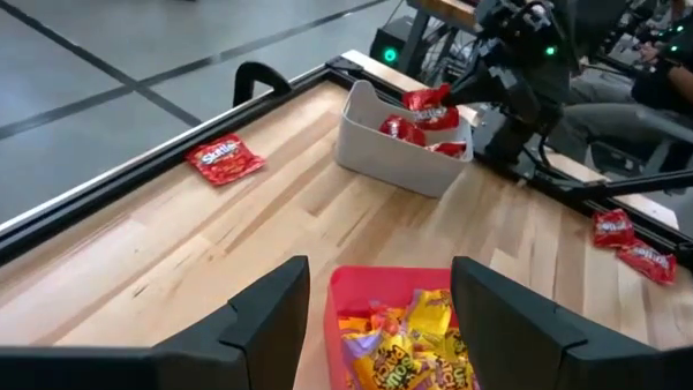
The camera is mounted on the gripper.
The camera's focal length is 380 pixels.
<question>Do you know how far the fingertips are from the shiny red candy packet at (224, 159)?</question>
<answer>434 mm.</answer>
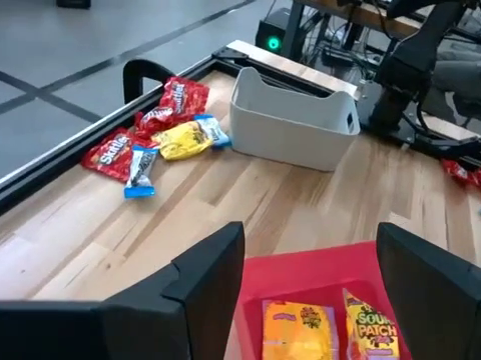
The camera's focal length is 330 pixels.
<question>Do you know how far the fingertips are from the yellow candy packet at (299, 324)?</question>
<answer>243 mm.</answer>
